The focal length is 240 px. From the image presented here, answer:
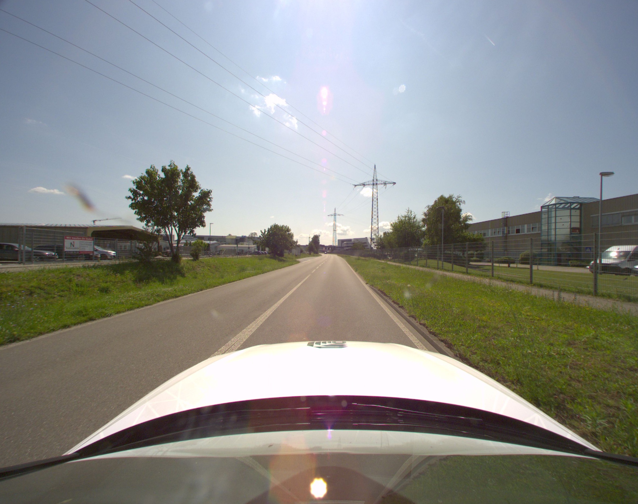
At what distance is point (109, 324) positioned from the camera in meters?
5.14

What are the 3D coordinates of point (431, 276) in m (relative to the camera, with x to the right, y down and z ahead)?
(5.98, 1.45, 13.24)

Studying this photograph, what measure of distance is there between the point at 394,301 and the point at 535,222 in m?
57.3

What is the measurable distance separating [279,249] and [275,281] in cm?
3093

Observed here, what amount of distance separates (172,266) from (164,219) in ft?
10.1

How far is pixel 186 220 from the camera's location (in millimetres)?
15398

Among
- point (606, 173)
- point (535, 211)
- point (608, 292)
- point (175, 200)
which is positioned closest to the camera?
point (608, 292)

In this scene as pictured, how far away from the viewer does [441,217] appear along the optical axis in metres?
28.5

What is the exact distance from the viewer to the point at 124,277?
34.6 ft

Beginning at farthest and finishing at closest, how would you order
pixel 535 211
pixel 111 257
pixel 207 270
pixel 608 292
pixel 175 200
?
pixel 535 211 → pixel 111 257 → pixel 207 270 → pixel 175 200 → pixel 608 292

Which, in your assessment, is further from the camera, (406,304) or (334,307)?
(334,307)

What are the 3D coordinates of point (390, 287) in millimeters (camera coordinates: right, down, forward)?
(2515, 1373, 9039)

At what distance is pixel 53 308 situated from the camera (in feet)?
20.3

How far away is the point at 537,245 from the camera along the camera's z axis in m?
9.96

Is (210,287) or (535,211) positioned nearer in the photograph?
(210,287)

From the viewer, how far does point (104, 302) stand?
20.4 feet

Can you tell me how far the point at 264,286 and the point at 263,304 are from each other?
12.6 ft

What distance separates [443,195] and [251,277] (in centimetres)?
3312

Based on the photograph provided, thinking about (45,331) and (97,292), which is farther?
(97,292)

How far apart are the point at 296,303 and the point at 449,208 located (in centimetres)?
2772

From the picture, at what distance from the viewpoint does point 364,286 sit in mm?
10405

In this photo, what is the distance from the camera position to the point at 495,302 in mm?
6480

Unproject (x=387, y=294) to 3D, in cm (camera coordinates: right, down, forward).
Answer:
(208, 140, 779)
